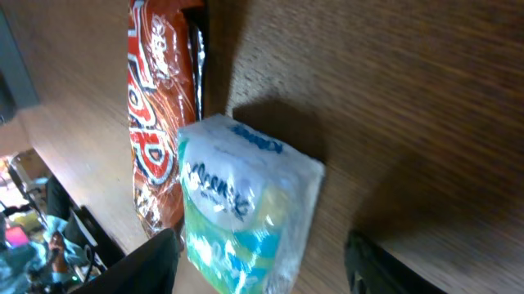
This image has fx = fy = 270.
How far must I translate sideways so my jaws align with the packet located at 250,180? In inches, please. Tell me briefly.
Best guess: 0.1in left.
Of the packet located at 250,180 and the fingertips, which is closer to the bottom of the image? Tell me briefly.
The fingertips are closer to the bottom edge than the packet located at 250,180.
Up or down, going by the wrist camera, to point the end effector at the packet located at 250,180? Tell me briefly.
Direction: up.
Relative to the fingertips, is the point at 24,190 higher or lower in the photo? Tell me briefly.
The point at 24,190 is higher in the photo.
